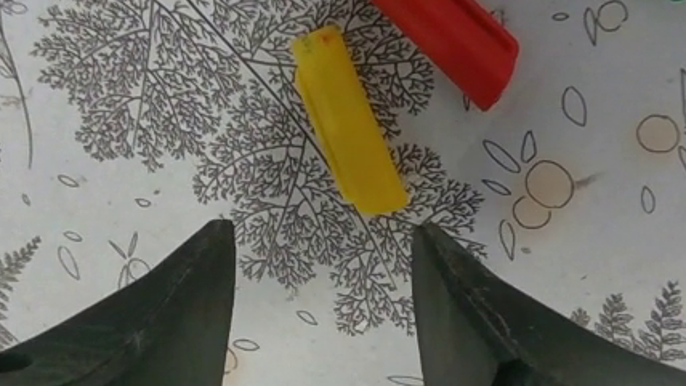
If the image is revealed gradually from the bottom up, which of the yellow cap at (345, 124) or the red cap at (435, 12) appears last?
the red cap
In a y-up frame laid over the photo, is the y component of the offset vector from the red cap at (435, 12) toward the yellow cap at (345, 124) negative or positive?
negative
